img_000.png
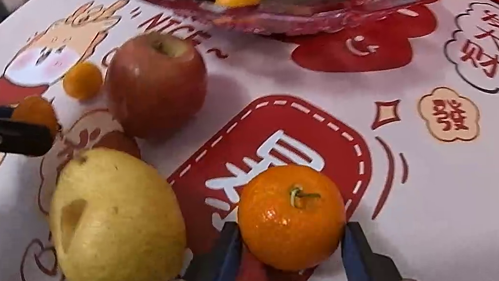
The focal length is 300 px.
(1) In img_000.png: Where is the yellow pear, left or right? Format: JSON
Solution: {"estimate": "left"}
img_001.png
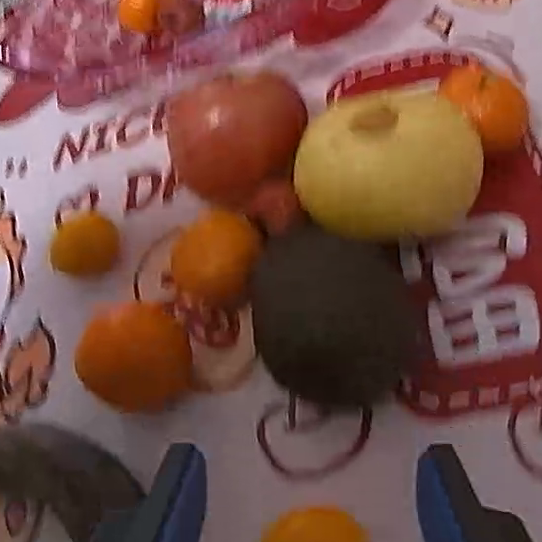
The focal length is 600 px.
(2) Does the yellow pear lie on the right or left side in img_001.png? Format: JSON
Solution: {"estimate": "right"}
